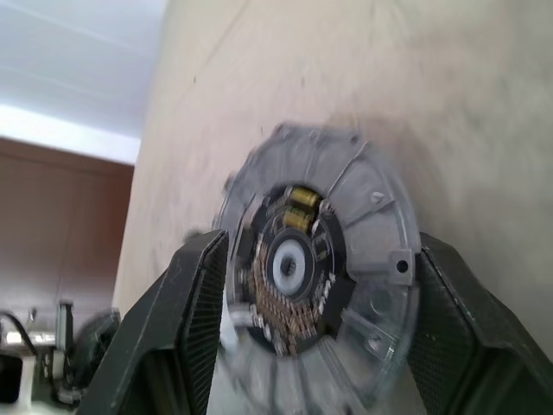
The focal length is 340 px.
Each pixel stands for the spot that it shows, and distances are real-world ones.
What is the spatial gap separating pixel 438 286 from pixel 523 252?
2.5cm

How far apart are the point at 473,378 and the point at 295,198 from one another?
6.7 cm

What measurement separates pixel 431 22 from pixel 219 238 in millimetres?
96

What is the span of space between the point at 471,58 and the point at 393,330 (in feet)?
0.255

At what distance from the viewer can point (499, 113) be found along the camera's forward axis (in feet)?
0.285

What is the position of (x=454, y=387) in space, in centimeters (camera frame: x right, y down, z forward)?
(3.5, 3.5, 6.5)

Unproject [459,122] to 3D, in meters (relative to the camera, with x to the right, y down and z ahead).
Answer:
(0.053, -0.024, 0.096)

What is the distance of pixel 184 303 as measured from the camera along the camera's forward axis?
0.214 feet

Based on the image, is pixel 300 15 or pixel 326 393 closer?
pixel 326 393

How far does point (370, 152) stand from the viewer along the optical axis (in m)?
0.091

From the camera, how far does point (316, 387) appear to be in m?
0.090

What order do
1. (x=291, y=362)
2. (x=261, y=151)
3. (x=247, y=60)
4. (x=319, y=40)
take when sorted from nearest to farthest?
(x=291, y=362) < (x=261, y=151) < (x=319, y=40) < (x=247, y=60)

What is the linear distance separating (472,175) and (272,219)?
0.062 metres

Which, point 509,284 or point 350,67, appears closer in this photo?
point 509,284

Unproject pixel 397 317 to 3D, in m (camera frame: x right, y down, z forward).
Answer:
(0.029, 0.026, 0.079)

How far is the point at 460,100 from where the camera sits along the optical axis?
9.6cm

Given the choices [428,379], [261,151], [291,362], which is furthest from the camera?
[261,151]

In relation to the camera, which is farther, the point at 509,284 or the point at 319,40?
the point at 319,40

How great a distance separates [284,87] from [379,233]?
0.420ft

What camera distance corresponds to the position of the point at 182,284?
0.070m

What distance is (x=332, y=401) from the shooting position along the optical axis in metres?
0.084

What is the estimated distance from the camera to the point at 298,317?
10.4cm

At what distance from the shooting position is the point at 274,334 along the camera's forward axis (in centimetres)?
11.2
